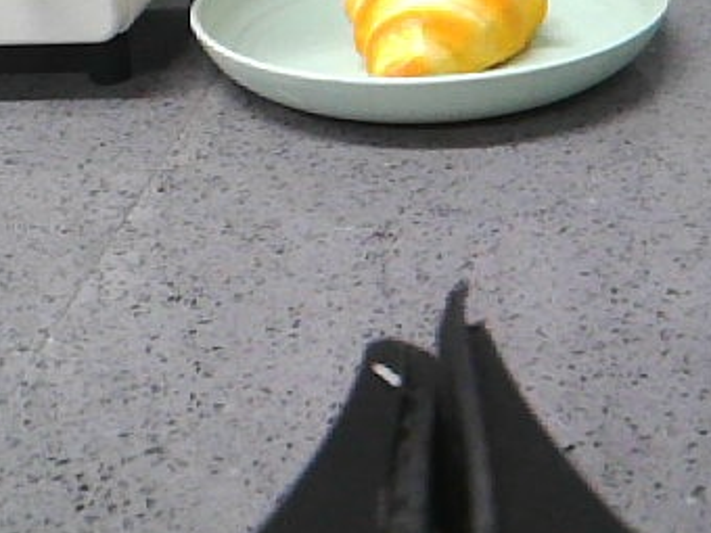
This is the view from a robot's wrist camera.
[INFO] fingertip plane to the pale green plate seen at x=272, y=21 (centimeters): 34.9
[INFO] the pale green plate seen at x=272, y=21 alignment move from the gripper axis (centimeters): left by 6.8, down by 4.4
